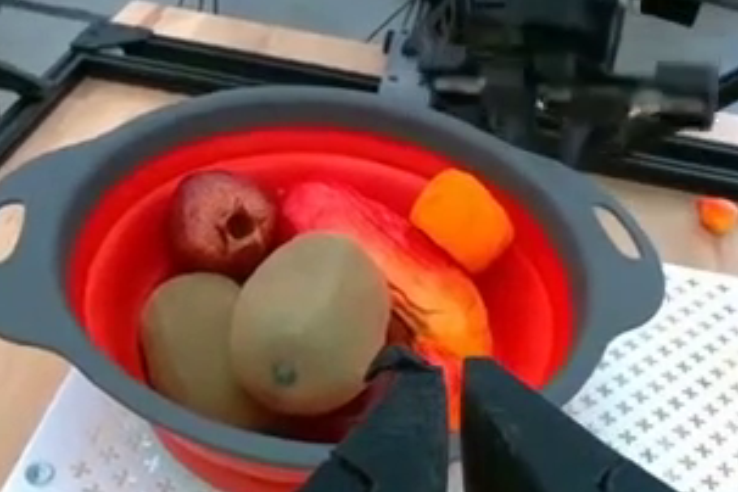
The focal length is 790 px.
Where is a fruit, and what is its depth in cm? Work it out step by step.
Pixel: (310, 315)
Edges: (283, 413), (334, 235)
Span in pixels = sqrt((334 - 283)^2 + (413 - 235)^2) = 185 px
Physical span: about 6.0 cm
Depth = focal length * physical span / span in pixels = 790 * 6.0 / 185 = 25.6 cm
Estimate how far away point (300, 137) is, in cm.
35.3
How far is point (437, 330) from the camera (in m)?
0.289
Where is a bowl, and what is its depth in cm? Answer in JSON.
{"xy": [571, 291], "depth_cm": 28.8}
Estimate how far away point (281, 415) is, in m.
0.249
